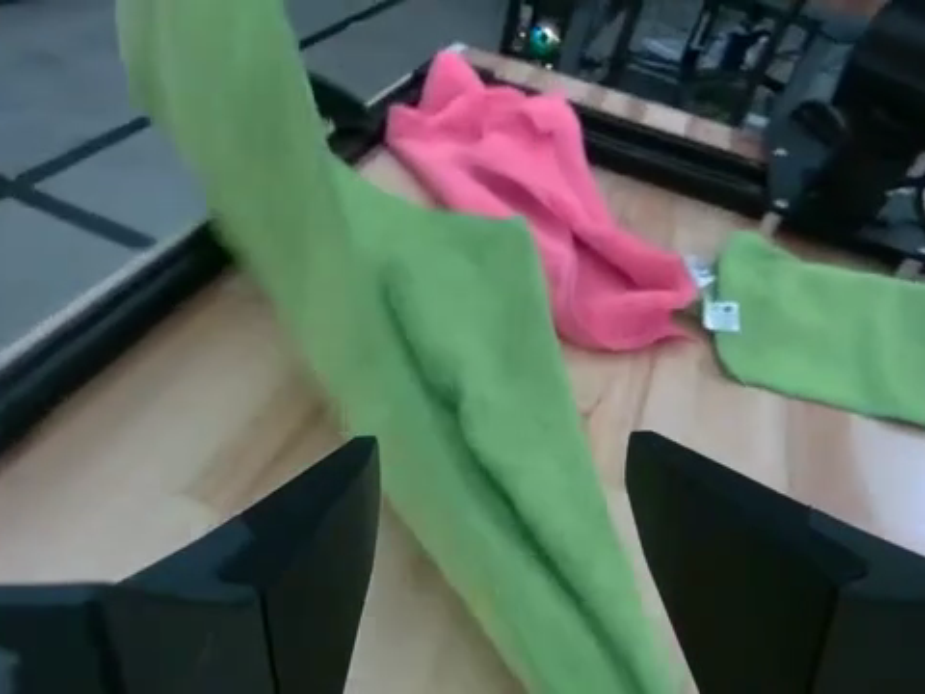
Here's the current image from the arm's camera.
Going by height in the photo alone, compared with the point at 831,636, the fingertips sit higher.
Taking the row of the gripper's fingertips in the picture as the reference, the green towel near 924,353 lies above it.
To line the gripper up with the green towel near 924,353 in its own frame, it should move 28 cm to the right and 7 cm down.
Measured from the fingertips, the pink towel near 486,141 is 41 cm away.
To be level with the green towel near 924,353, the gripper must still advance 26 cm.
